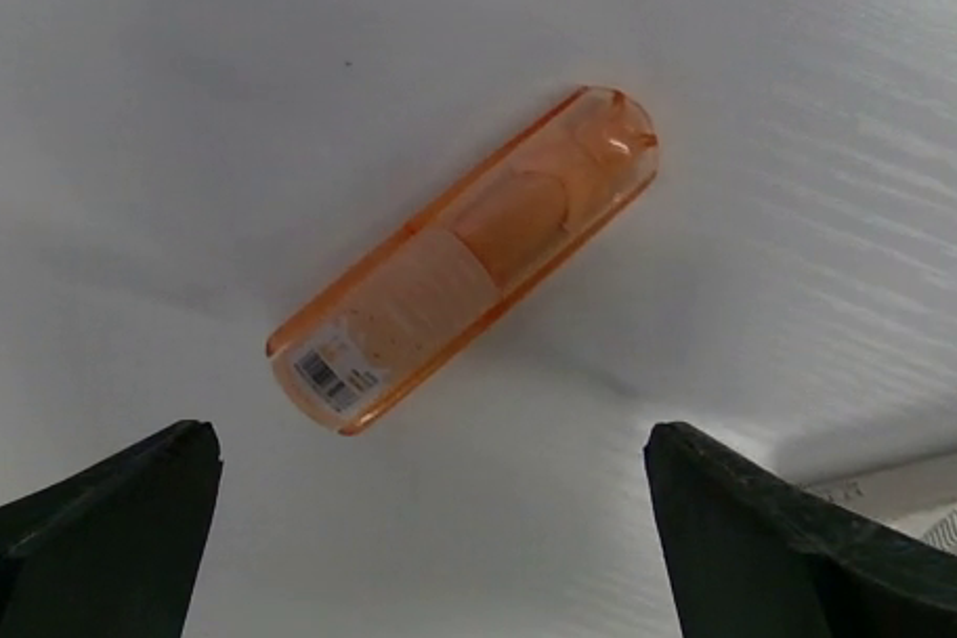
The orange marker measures 1.0 inches across.
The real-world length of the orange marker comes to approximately 3.4 inches.
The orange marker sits 5.8 inches from the camera.
